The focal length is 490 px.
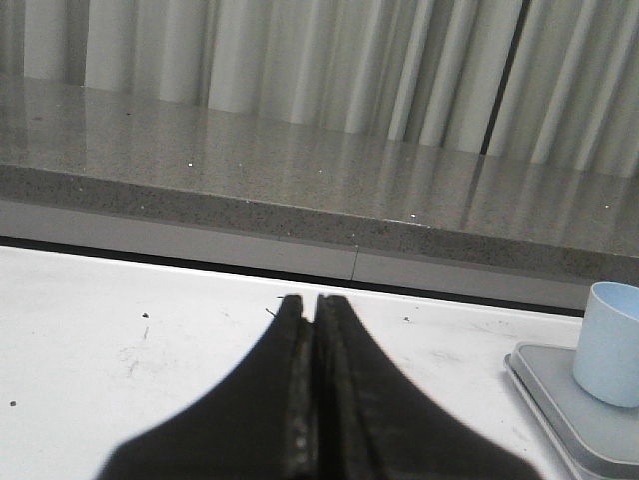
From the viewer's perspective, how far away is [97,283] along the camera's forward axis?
521mm

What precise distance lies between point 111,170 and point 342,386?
56.2 cm

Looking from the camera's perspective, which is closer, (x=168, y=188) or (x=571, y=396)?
(x=571, y=396)

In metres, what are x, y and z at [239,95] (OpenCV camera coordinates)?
(-0.191, -0.287, 1.154)

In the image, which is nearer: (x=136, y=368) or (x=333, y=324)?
(x=333, y=324)

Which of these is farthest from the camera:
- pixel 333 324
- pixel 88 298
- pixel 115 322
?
pixel 88 298

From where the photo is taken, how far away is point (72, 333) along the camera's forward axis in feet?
1.423

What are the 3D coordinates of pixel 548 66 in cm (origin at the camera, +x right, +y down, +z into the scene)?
(55.1, -36.4, 119.1)

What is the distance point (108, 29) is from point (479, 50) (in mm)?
848

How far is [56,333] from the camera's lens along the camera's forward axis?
1.410 feet

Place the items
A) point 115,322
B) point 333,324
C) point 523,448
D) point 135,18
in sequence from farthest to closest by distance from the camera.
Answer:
point 135,18 → point 115,322 → point 523,448 → point 333,324

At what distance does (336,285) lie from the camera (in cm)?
61.7

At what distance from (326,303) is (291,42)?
3.608 ft

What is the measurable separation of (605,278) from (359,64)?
72.6cm

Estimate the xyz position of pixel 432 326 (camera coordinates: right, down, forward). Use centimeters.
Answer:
(12.8, 12.3, 55.6)

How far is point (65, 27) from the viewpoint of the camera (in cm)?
109.3

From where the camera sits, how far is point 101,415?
1.153 ft

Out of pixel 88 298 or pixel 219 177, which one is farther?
pixel 219 177

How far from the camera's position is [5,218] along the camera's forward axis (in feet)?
1.837

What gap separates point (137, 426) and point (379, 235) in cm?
33.6

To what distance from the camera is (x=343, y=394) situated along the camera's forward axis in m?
0.078

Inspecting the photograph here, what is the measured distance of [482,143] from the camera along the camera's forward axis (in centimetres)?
123.3
